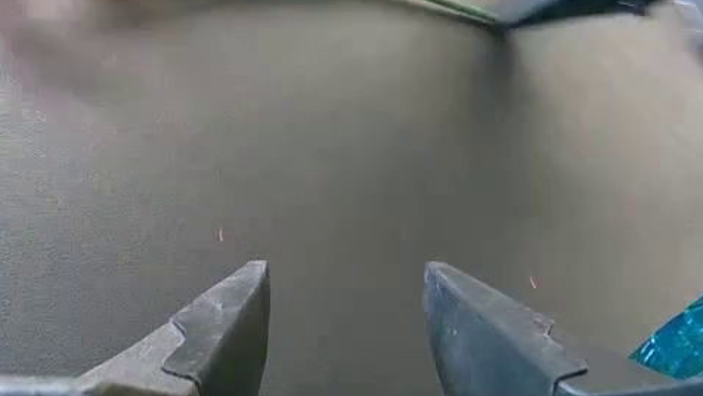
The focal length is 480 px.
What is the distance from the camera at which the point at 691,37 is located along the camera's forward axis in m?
0.45

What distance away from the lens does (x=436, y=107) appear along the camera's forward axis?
239mm

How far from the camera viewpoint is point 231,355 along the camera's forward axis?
69 millimetres

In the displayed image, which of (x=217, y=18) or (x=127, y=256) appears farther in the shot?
(x=217, y=18)

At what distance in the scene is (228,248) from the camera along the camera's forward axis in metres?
0.15

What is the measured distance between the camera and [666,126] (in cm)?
32.7

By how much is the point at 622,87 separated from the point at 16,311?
0.36 metres

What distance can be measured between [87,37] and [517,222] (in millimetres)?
192

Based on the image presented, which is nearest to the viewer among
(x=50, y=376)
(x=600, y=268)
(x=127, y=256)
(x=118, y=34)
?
(x=50, y=376)

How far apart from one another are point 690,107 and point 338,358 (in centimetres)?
34.3

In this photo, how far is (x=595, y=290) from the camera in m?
0.21

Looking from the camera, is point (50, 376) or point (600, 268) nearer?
point (50, 376)

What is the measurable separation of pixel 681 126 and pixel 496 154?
7.15 inches

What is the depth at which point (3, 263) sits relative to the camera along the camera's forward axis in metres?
0.12

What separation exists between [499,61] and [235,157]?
0.18 m

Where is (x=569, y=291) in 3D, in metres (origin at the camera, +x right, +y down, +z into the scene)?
(0.089, 0.039, 0.205)

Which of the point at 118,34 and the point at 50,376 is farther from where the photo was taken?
the point at 118,34

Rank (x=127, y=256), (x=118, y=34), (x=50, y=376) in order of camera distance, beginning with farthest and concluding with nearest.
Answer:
(x=118, y=34) → (x=127, y=256) → (x=50, y=376)

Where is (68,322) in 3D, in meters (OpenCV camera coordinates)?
(-0.076, 0.033, 0.121)

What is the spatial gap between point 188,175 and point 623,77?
1.029 feet

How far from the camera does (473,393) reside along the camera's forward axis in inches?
3.30

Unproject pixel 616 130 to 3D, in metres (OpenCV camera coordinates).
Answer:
(0.156, -0.040, 0.297)

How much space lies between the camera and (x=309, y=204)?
6.87 inches
